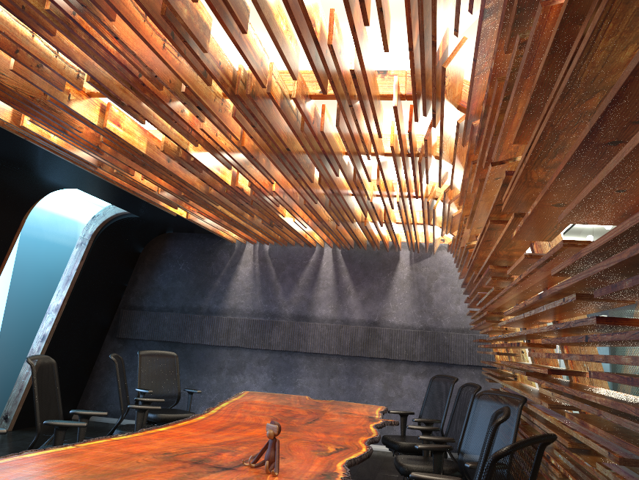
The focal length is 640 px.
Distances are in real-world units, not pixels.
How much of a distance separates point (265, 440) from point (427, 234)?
490cm

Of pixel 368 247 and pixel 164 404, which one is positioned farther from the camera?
pixel 368 247

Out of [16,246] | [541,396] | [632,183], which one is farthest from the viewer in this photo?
[16,246]

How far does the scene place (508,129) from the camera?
2937 mm

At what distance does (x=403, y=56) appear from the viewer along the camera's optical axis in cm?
465

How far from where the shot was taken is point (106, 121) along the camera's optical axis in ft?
15.8

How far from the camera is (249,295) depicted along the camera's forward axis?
10.7 meters

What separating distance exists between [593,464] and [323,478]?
131cm

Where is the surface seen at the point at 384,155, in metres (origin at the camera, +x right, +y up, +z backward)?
(0.57, 0.74, -5.60)

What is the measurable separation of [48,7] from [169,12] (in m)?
0.58

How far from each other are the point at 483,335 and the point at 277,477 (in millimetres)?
7045

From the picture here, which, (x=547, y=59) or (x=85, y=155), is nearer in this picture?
(x=547, y=59)

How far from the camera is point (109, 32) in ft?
10.4

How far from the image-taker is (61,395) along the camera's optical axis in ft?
33.7

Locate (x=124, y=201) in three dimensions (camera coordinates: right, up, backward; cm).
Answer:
(-254, 50, -841)

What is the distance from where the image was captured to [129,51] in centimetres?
338

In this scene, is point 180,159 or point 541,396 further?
point 180,159

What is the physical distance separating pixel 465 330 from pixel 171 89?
7239 millimetres

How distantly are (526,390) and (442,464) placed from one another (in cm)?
96

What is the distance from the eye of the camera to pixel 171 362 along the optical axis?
8.24 m

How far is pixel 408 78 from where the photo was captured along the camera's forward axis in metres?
4.19

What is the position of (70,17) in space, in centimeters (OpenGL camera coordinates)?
(-122, 108, -304)

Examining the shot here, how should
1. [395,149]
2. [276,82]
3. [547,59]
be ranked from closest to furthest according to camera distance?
[547,59], [276,82], [395,149]
